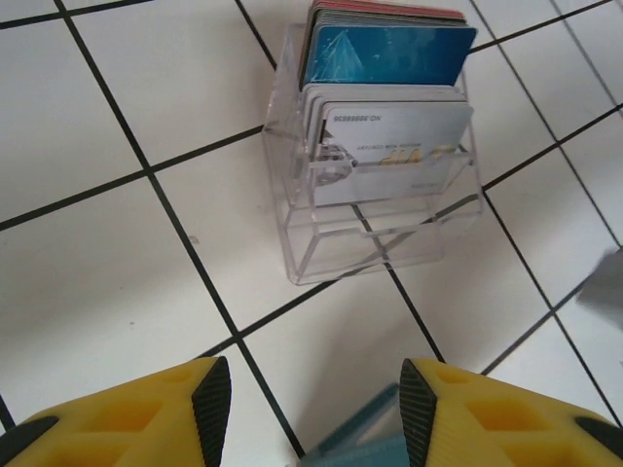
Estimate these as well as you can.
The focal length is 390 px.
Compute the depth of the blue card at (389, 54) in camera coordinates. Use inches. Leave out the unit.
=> 7.2
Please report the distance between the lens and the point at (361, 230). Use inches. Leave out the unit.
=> 9.3
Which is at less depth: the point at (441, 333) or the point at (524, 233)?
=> point at (441, 333)
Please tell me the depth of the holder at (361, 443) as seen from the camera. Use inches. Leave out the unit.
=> 8.1
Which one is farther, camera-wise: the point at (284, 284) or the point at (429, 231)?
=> point at (429, 231)
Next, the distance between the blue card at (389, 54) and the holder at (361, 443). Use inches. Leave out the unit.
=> 7.9
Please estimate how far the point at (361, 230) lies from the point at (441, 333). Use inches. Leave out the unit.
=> 3.2
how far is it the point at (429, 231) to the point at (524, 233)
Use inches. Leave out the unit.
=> 3.3
